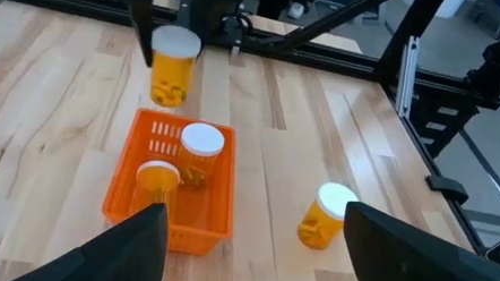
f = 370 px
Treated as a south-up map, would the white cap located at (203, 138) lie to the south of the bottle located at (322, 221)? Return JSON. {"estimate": "yes"}
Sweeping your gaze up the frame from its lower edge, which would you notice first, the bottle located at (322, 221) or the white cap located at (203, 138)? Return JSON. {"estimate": "the bottle"}
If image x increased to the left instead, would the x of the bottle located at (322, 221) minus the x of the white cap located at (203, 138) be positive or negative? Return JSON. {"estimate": "negative"}
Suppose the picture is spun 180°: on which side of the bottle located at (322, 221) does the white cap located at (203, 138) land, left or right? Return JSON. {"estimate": "right"}
